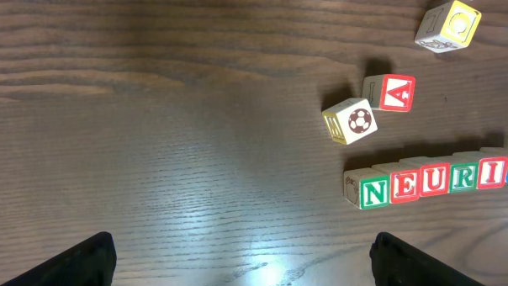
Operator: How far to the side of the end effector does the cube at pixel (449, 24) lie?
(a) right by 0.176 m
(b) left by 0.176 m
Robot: (a)
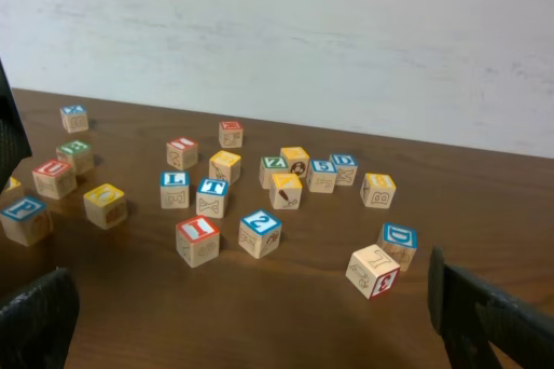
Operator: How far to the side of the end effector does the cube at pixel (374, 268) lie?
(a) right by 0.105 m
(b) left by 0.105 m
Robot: (a)
